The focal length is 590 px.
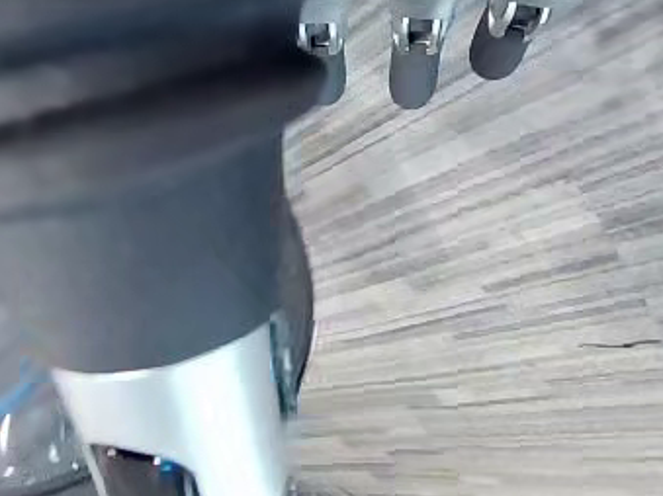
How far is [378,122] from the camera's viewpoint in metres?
0.751

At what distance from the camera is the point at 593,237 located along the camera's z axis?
0.703 meters

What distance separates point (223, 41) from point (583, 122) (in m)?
0.646

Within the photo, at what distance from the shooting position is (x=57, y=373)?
0.062 meters

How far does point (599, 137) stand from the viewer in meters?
0.629

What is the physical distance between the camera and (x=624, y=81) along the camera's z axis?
1.918 ft

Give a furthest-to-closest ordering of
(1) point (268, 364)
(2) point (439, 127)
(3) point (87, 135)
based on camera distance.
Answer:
(2) point (439, 127)
(1) point (268, 364)
(3) point (87, 135)

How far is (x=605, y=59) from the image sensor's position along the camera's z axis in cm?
58.2

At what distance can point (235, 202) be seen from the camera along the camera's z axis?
61 millimetres

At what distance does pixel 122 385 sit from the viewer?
0.064 metres

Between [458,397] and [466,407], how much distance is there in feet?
0.077

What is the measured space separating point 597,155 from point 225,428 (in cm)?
65.3

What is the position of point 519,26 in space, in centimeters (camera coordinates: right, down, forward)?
(5.4, -6.4, 17.1)

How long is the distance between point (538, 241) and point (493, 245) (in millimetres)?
58

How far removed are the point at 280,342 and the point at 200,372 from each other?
1.1 centimetres

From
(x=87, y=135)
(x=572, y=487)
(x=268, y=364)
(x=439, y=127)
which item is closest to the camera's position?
(x=87, y=135)

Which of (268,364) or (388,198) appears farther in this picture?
(388,198)

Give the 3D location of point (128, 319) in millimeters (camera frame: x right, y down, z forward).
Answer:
(-21, 7, 61)

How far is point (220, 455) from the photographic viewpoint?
76 mm

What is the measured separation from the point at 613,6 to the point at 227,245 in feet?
1.972

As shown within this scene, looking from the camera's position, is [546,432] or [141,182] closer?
[141,182]

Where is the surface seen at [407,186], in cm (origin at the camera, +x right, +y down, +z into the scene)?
(10.1, -8.3, 79.1)

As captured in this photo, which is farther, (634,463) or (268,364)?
(634,463)
